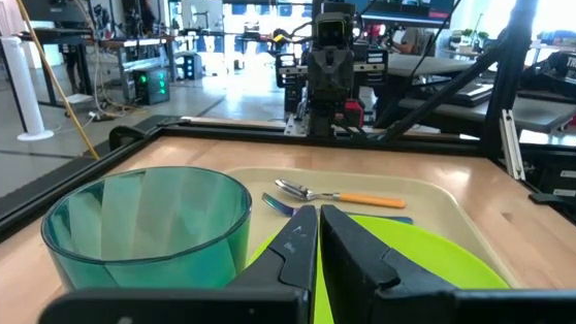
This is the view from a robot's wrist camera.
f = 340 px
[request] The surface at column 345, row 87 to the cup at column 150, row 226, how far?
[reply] 43.0 centimeters.
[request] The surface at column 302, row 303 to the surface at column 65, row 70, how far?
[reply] 487.6 centimeters.
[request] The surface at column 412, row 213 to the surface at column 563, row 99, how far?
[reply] 71.7 centimeters.
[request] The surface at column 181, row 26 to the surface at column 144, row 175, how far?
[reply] 516.1 centimeters.
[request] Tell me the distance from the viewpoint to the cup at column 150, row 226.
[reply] 18.5 centimeters.
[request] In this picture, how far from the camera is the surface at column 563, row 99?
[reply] 87.7 centimeters.
